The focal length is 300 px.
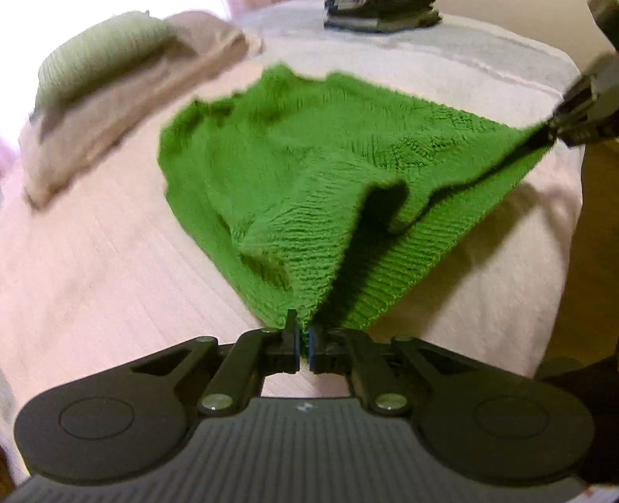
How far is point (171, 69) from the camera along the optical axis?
1.833 ft

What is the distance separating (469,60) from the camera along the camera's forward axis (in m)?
0.500

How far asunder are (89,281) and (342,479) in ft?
1.403

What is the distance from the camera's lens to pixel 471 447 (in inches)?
1.68

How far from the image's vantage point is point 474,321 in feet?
0.714

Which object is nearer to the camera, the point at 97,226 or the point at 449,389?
the point at 449,389

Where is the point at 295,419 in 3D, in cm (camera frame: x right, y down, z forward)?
(-0.3, 3.7, 5.7)

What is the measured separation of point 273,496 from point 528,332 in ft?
0.852

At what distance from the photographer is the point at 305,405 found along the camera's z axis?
0.062 m

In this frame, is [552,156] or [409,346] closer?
[409,346]

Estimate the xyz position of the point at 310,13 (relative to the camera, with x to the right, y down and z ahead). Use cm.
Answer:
(0.1, -94.2, 87.6)

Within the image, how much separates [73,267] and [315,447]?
484 millimetres

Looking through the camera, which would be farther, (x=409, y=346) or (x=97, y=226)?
(x=97, y=226)

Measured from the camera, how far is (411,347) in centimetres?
9.0

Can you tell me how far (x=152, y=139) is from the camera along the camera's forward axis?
1.662ft

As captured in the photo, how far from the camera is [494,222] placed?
0.864 feet

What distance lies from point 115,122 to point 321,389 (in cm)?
67.7

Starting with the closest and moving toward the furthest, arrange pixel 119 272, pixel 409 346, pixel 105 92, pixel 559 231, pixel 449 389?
pixel 449 389 < pixel 409 346 < pixel 559 231 < pixel 119 272 < pixel 105 92

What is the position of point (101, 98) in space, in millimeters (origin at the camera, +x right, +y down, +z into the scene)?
(-480, -354, 478)

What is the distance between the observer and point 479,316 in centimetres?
21.9

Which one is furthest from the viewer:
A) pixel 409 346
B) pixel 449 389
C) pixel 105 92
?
pixel 105 92

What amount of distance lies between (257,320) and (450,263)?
0.183 metres

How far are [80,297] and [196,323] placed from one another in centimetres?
21.9
